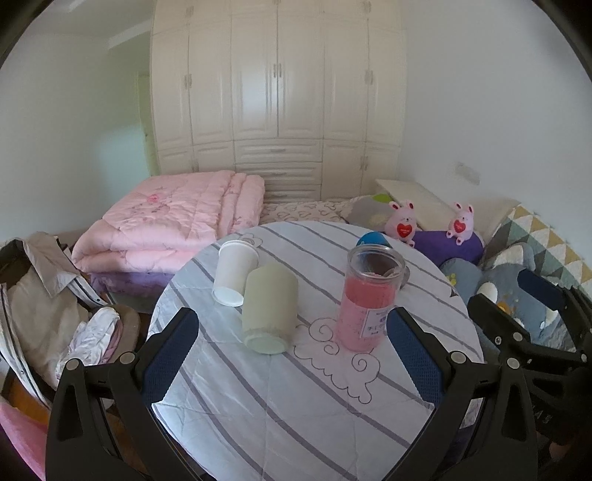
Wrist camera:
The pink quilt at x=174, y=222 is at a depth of 89.8 centimetres.
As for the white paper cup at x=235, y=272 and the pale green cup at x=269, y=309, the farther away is the white paper cup.
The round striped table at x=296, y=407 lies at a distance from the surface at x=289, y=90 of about 200.8 centimetres.
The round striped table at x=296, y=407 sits 20.8 centimetres from the camera.
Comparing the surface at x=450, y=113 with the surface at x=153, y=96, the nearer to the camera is the surface at x=450, y=113.
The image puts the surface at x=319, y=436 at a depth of 17.7 centimetres.
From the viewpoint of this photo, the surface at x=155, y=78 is 138.4 centimetres away.
